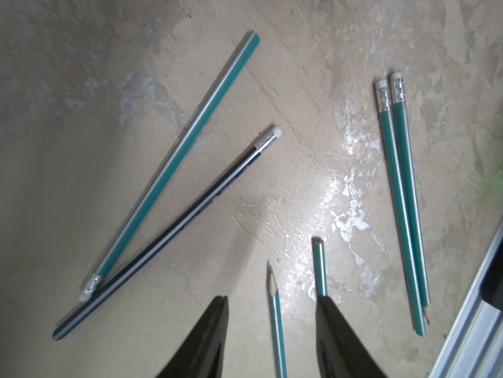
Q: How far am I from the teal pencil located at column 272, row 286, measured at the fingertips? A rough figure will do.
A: 5cm
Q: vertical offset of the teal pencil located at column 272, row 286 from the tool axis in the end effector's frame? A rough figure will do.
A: down 4cm
